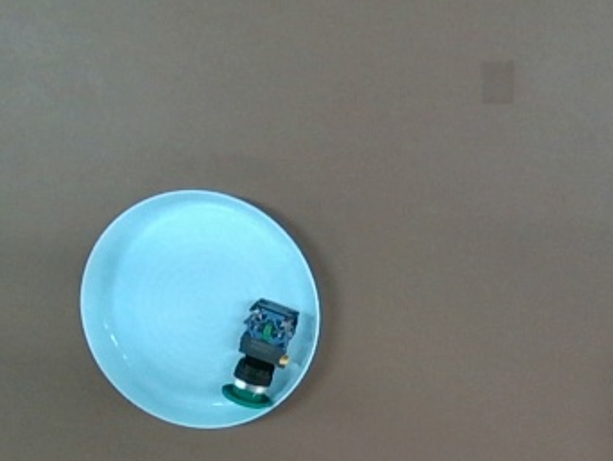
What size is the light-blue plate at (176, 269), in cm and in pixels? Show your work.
Actual size ≈ 18.4 cm
Edge pixels: (81, 309), (318, 309)
Apparent size = 318 - 81 = 237 px
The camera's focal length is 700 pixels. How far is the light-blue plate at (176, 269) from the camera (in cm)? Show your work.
Depth = focal length × actual size / apparent size = 700 × 18.4 / 237 = 54.3 cm
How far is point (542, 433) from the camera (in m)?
0.558
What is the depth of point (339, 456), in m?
0.569
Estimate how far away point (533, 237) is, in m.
0.525
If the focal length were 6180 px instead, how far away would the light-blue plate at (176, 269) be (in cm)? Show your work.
Depth = focal length × actual size / apparent size = 6180 × 18.4 / 237 = 479.8 cm
